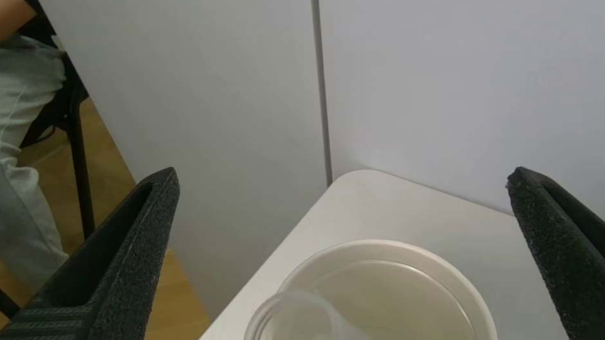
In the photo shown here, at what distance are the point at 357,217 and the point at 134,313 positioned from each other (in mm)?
256

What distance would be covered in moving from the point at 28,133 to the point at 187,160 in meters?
0.77

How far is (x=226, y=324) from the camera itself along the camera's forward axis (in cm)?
26.9

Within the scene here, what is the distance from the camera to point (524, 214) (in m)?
0.11

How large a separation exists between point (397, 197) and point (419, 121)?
67 mm

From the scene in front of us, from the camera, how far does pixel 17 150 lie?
93.4 centimetres

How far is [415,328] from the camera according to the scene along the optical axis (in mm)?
168

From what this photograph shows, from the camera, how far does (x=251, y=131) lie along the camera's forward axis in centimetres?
45.5

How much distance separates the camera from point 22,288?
1.31 m

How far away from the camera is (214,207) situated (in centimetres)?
64.2

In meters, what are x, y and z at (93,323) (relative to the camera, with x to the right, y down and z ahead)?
(-0.036, 0.027, 0.071)

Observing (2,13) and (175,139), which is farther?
(2,13)

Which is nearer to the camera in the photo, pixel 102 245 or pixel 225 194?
pixel 102 245

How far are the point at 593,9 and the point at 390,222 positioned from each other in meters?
0.18

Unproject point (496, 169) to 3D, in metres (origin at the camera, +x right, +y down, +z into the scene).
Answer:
(0.139, 0.000, 0.295)

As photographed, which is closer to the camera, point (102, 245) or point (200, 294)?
point (102, 245)

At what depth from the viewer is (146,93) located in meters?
0.54
